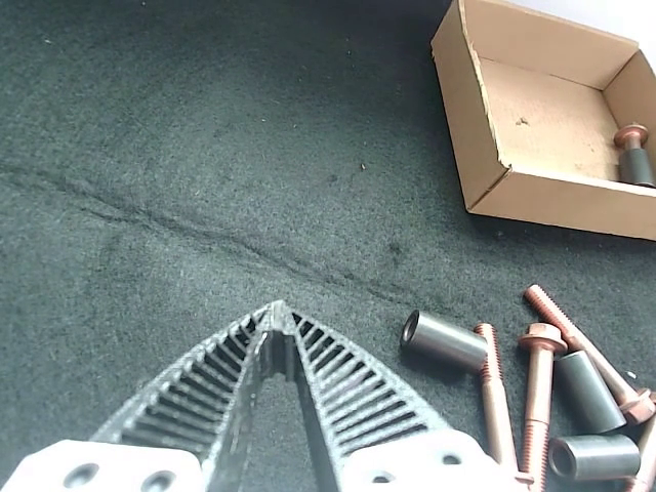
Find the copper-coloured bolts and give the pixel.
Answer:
(535, 390)

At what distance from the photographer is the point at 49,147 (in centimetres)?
20.4

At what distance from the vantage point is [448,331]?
0.675 feet

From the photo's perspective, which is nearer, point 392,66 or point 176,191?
point 176,191

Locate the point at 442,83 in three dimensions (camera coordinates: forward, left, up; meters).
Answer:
(0.310, -0.081, 0.104)

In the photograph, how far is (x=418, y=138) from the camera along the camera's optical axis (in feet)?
0.92

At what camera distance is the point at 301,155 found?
245 millimetres

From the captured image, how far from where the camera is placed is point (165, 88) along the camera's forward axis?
0.787 ft

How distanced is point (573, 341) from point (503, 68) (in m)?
0.20

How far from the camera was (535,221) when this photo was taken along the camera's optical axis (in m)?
0.27

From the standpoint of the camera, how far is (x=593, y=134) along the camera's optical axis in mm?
330

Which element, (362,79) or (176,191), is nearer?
(176,191)

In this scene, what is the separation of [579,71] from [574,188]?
159 mm

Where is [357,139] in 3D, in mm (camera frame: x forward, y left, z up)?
(264, -21, 57)

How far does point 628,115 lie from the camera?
0.33 m

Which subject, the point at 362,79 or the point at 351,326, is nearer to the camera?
the point at 351,326

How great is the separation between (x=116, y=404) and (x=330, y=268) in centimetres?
10.2

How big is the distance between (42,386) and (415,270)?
0.16 meters
